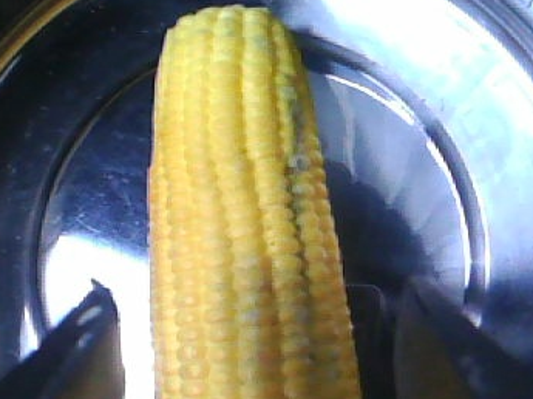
> Along the viewing direction, how far away is the yellow corn @ x=241, y=288? Roughly is fine.
16 cm.
> Are you pointing at the yellow corn @ x=241, y=288 closely enough that the miss is under 3 cm? Answer yes or no.
Yes.
